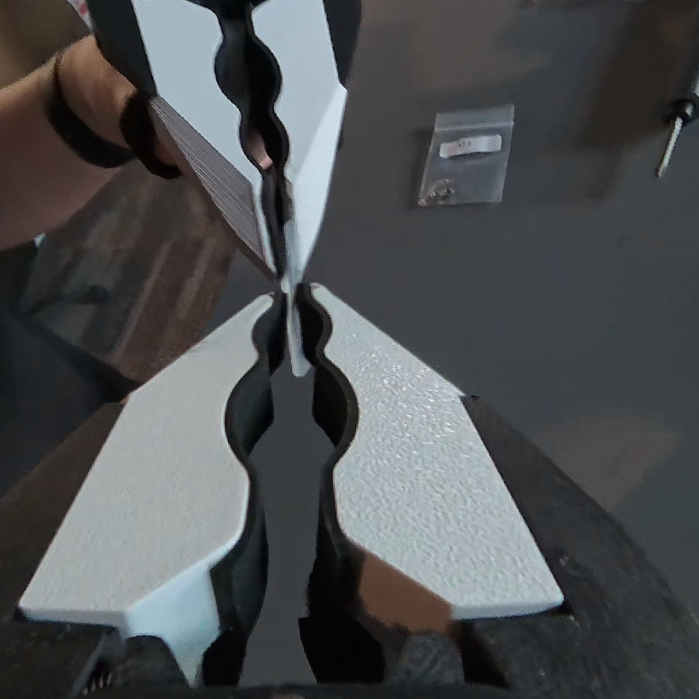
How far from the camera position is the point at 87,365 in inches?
13.10

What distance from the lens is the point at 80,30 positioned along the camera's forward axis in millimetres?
2637

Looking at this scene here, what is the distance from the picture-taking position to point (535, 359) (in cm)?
22.4

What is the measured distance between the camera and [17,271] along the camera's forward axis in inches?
63.92

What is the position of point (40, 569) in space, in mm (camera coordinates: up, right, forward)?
(-27, -38, 65)

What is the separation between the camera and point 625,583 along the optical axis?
70 millimetres

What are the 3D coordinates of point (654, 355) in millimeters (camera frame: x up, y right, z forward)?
(-2, 106, 210)

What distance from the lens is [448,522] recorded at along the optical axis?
7.6 centimetres

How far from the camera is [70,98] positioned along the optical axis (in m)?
0.267

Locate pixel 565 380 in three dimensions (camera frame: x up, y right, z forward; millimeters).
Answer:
(-11, 77, 216)

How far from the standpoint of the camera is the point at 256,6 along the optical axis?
0.191 meters

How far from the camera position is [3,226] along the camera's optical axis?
0.349 m
